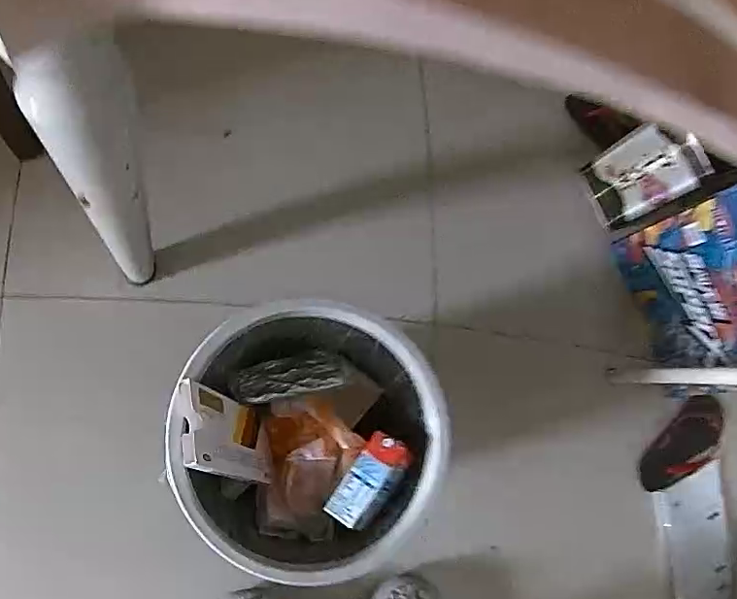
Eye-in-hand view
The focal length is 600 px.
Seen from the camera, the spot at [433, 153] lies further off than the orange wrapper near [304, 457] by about 15.5 inches.
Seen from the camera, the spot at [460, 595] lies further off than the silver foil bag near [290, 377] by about 8.1 inches.
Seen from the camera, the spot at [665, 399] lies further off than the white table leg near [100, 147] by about 23.3 inches.
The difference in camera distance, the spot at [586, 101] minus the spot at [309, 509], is 19.7 inches.
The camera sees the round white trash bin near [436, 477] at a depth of 20.3 inches.
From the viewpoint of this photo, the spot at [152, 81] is 32.4 inches away.
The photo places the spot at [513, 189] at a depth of 37.2 inches.
